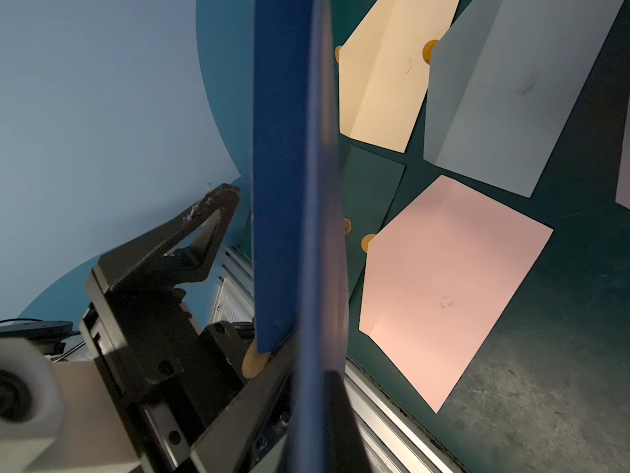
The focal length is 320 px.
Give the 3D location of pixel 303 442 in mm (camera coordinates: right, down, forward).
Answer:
(-3, 44, 76)

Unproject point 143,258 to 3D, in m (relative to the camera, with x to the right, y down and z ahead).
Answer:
(-0.086, 0.009, 0.159)

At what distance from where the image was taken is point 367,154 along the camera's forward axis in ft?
1.557

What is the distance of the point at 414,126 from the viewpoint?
0.419m

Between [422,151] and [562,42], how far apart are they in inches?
6.61

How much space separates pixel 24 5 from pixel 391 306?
2.185 feet

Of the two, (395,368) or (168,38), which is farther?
(168,38)

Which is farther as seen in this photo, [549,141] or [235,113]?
[235,113]

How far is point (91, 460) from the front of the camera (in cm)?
12.4

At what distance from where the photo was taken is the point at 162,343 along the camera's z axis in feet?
0.529

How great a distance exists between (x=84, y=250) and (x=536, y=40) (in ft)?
2.503

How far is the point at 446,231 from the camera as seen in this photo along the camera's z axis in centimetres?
37.6

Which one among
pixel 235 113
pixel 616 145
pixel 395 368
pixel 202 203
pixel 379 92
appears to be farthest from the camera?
pixel 235 113

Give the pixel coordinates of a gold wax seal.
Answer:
(254, 362)

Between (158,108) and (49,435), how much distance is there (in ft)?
2.009

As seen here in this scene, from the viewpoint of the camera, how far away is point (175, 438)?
0.496ft

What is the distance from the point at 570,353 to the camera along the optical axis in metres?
0.287

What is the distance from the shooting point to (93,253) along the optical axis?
0.615 m
